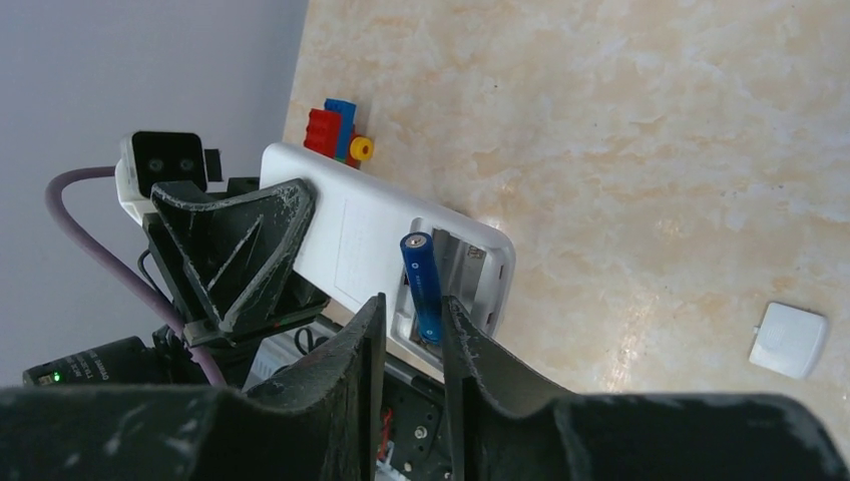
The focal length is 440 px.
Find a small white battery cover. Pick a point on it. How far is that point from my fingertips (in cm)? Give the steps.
Where the fingertips would meet: pixel (413, 303), depth ≈ 14.9 cm
Small white battery cover: pixel (790, 340), depth ≈ 31.2 cm
Forward = object depth - fingertip depth = 31.2 - 14.9 = 16.3 cm
Right of the fingertips ≈ 27.0 cm
Down from the fingertips ≈ 5.0 cm
Straight-line distance = √(forward² + right² + down²) = √(16.3² + 27.0² + 5.0²) = 31.9 cm
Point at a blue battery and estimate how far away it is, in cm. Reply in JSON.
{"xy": [423, 286], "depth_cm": 13.8}
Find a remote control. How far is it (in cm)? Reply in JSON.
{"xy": [351, 225], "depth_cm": 16.6}
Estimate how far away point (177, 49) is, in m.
0.524
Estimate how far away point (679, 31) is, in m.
0.350
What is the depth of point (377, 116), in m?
0.522
